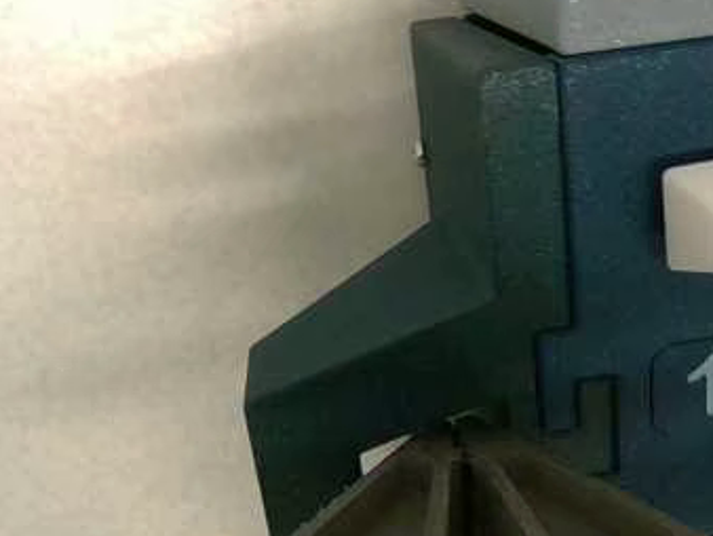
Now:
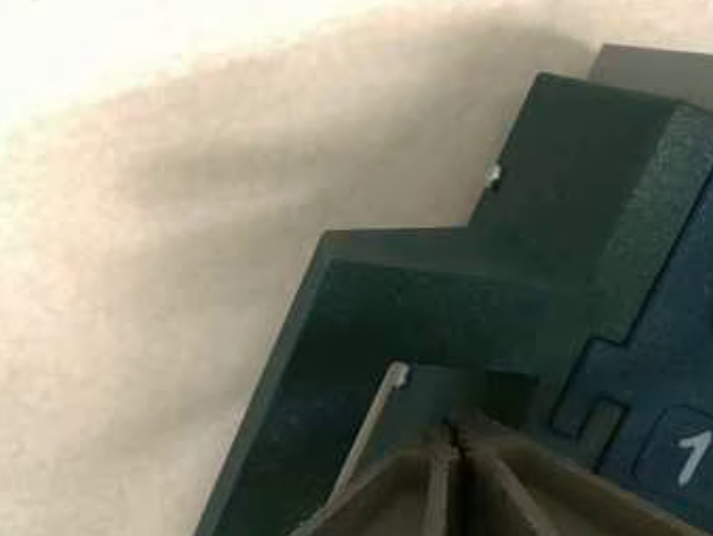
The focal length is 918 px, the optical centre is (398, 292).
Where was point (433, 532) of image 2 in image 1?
on the gripper
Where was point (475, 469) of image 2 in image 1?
on the gripper
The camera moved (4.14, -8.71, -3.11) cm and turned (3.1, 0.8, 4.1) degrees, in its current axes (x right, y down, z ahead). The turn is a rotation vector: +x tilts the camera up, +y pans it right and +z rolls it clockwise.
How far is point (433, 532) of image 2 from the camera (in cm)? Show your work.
In image 1: it moves with the camera, so can't triangulate
Depth by eye ~ 9.5 cm
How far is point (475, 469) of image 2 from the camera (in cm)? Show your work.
In image 1: it moves with the camera, so can't triangulate
Depth by eye ~ 11.9 cm
